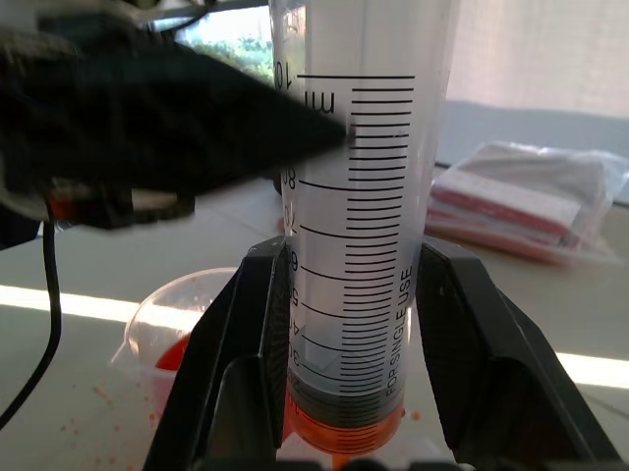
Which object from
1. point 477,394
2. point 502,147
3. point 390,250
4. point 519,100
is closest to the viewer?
point 477,394

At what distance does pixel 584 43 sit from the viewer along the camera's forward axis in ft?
2.130

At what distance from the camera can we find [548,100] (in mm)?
716

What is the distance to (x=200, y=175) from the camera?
0.252ft

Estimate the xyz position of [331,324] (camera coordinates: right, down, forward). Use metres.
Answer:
(0.005, 0.021, 0.092)

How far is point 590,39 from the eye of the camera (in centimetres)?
64.2

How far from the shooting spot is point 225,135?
0.239 ft

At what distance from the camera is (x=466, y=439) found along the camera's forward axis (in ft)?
0.224

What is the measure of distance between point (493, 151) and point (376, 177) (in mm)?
589

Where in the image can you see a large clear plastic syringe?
[358, 196]

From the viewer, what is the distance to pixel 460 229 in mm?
461

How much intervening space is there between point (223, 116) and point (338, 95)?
2.2 cm

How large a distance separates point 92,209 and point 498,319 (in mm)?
109

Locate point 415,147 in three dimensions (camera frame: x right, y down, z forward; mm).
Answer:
(21, -18, 78)

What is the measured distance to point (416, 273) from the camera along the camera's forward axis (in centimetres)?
9.2

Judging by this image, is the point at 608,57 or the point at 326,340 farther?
the point at 608,57

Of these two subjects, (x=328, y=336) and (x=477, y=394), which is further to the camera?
(x=328, y=336)

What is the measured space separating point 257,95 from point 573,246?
0.448 m
